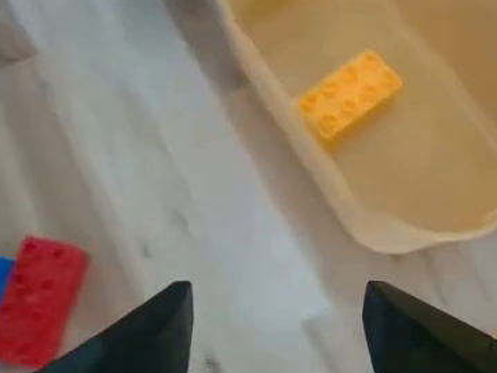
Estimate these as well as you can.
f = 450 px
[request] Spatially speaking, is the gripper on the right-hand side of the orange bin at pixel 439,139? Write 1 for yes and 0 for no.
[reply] 0
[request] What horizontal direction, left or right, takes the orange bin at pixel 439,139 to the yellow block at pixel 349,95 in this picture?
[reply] Left.
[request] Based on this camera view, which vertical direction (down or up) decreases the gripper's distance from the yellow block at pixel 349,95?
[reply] Up.
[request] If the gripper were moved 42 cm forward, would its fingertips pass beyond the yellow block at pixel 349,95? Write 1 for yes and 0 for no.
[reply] 1
